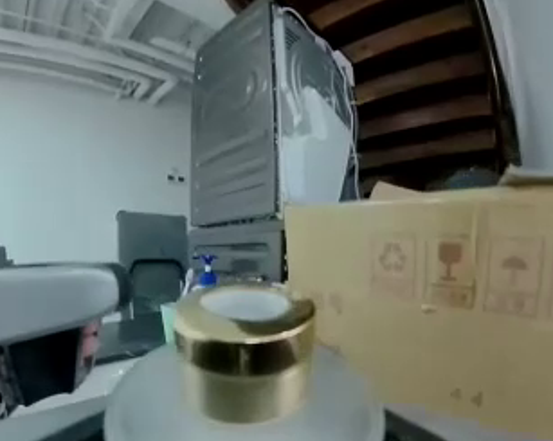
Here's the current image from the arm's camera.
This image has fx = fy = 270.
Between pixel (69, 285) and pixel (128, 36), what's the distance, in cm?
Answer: 250.6
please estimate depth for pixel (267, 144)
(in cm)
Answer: 86.3
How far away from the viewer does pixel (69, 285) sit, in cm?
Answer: 9.1
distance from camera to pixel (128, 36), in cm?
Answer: 179.2
